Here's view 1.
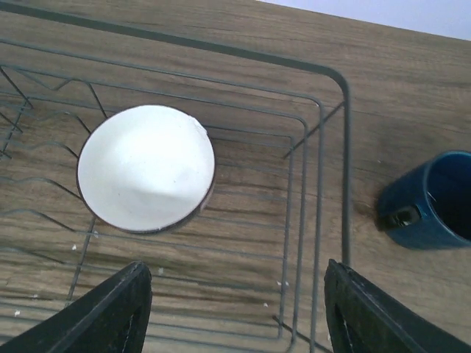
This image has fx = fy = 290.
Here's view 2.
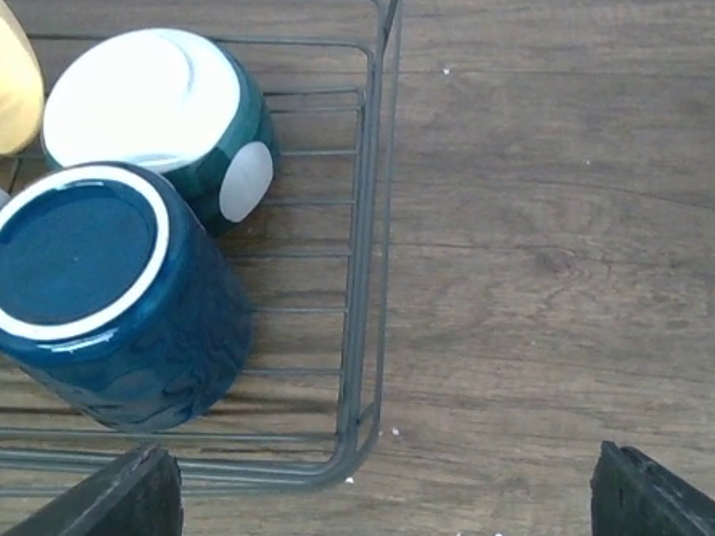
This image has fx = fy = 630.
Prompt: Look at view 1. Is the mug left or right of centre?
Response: right

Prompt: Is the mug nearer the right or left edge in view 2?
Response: left

